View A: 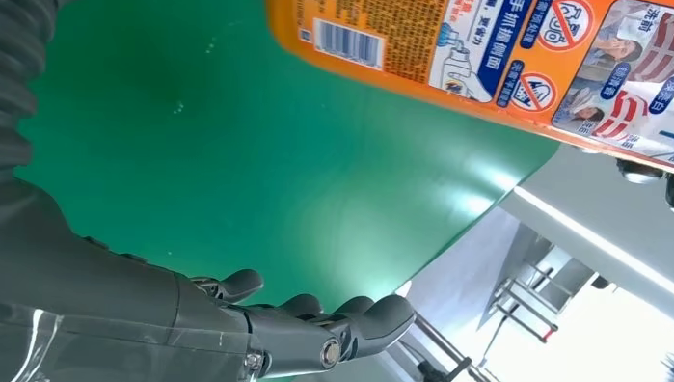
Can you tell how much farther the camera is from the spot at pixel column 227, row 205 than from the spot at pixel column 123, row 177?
approximately 90 millimeters

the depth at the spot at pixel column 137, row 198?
approximately 329 millimeters

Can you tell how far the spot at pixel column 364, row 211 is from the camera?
approximately 586 millimeters

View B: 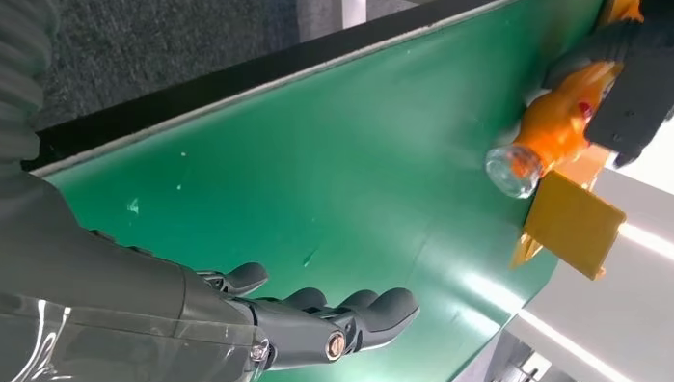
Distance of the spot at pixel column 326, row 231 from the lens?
approximately 335 millimeters

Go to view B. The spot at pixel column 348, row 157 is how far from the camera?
approximately 314 millimeters

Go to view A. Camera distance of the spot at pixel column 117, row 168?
approximately 303 millimeters

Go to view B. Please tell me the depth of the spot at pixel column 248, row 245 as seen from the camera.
approximately 285 millimeters

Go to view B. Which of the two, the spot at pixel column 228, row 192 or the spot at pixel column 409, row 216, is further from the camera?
the spot at pixel column 409, row 216

